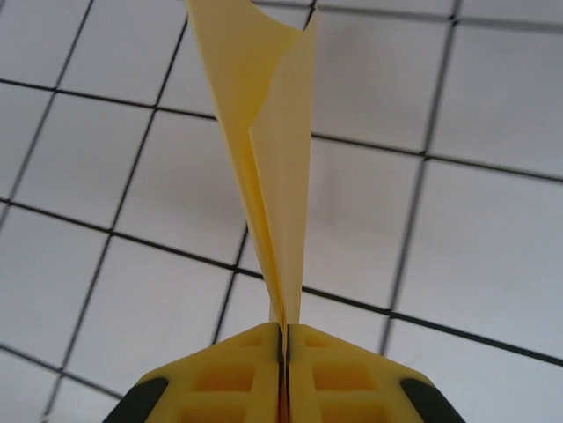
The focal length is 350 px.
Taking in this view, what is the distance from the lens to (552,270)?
0.19 metres

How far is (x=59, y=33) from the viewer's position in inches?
12.10

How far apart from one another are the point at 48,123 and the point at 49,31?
93 mm

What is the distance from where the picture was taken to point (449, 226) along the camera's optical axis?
0.679ft

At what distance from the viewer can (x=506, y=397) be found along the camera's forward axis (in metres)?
0.18

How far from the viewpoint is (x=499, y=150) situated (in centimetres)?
21.0

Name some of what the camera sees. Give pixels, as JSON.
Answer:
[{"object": "yellow paper", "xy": [269, 159]}]

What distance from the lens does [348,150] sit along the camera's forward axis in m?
0.23

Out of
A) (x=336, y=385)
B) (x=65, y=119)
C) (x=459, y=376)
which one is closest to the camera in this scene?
(x=336, y=385)

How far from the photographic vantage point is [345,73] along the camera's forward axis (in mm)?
242

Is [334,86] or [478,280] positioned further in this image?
[334,86]

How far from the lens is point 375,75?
23.7cm

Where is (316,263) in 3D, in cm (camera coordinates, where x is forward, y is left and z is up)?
(21.8, -2.3, -3.1)

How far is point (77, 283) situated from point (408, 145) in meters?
0.25

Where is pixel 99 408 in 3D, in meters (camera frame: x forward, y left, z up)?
(0.226, 0.118, -0.128)

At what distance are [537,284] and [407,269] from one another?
69mm

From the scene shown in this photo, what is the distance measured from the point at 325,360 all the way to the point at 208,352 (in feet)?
0.08

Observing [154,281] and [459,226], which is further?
[154,281]
